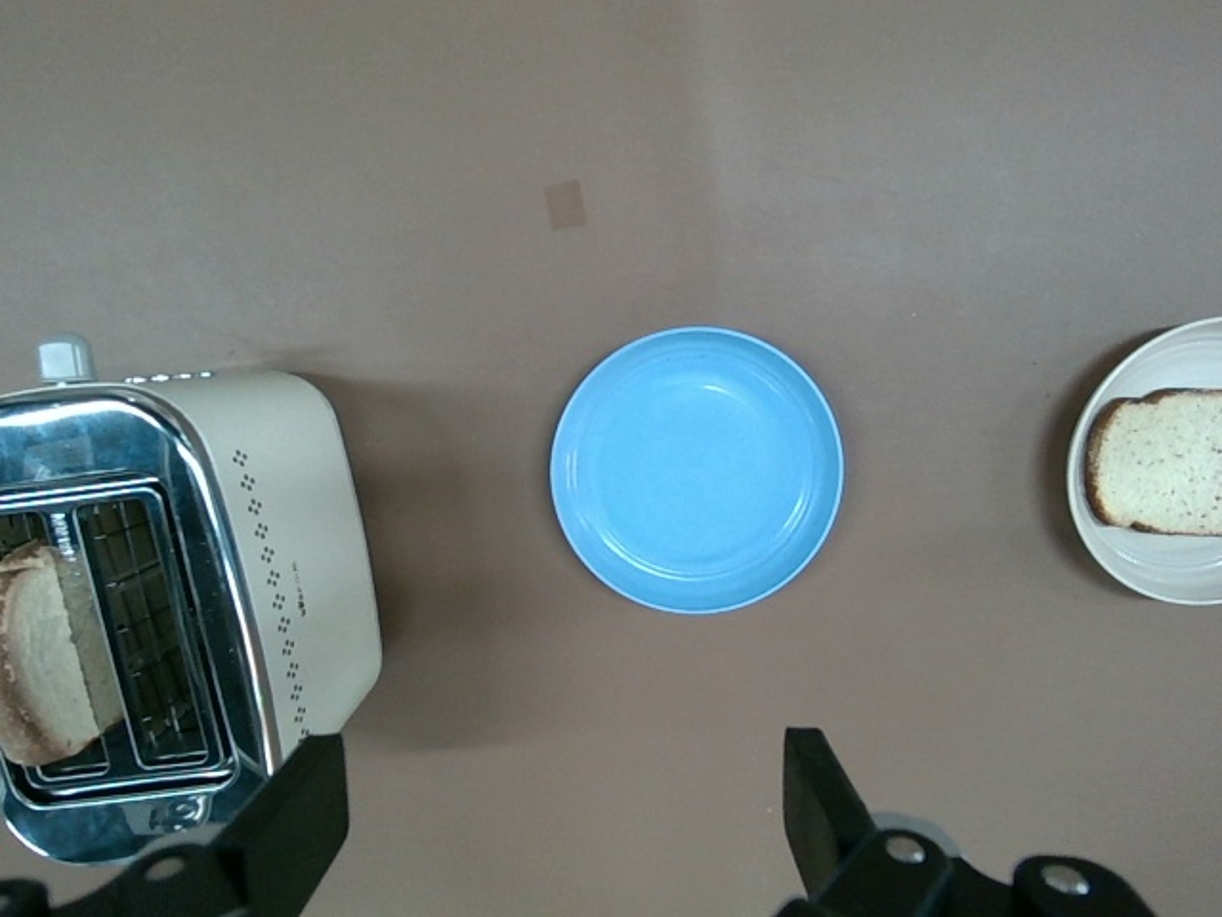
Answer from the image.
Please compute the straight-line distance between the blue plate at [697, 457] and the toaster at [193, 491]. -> About 307 mm apart.
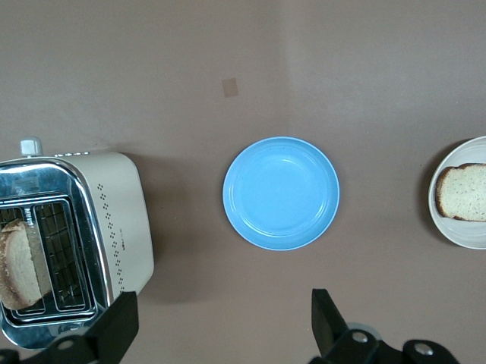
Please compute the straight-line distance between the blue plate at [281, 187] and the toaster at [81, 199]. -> About 307 mm apart.
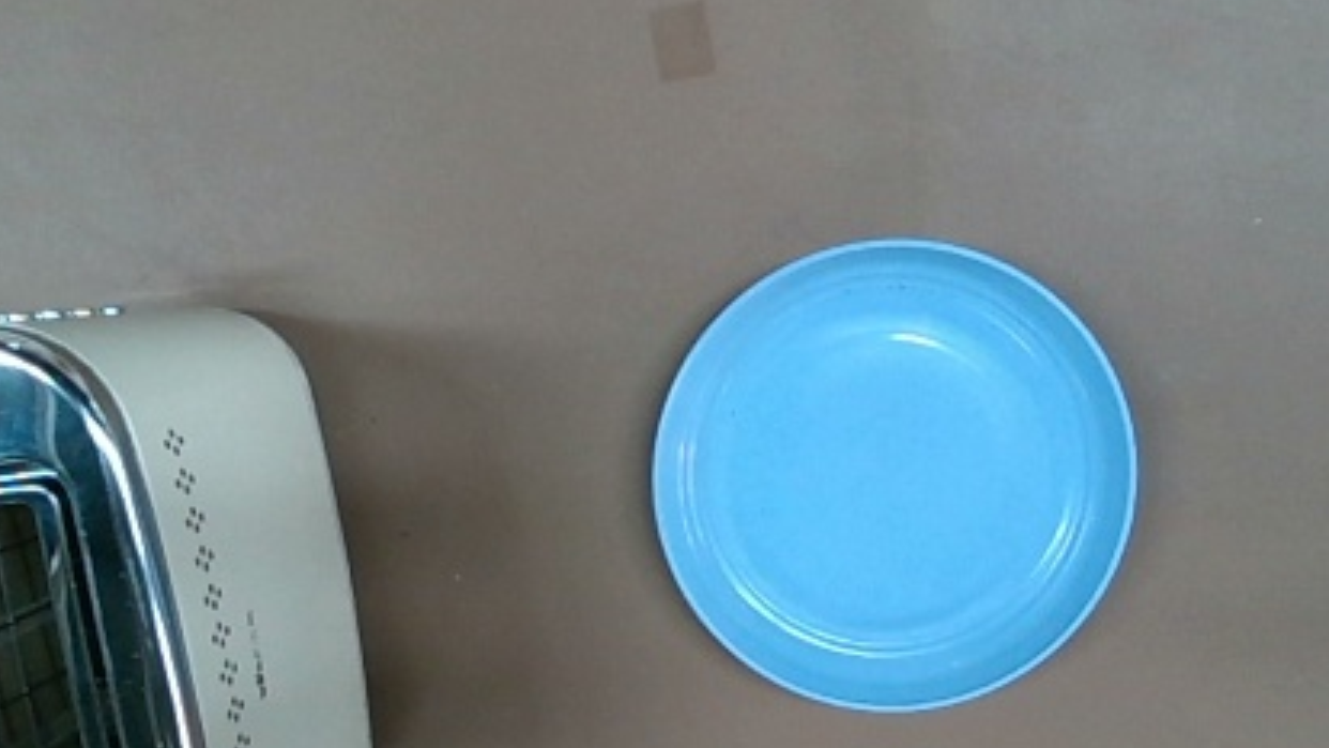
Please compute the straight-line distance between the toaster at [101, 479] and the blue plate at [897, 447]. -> About 310 mm apart.
